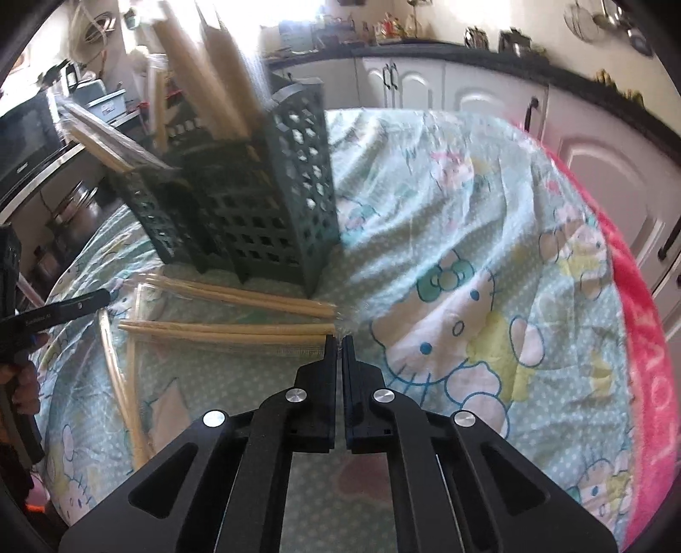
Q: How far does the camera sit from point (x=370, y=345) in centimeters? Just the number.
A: 14.1
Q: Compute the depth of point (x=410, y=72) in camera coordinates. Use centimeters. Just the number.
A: 72.4
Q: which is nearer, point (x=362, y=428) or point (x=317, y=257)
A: point (x=362, y=428)
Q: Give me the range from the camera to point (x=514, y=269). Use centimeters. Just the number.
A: 15.7
